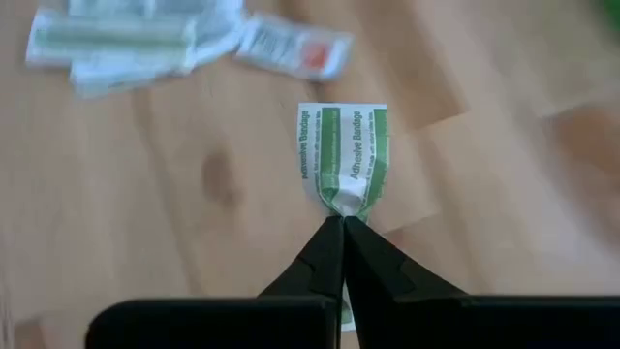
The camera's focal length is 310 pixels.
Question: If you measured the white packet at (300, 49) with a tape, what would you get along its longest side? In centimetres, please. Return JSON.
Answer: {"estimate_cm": 6.4}

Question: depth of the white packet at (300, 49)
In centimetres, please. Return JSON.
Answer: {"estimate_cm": 19.0}

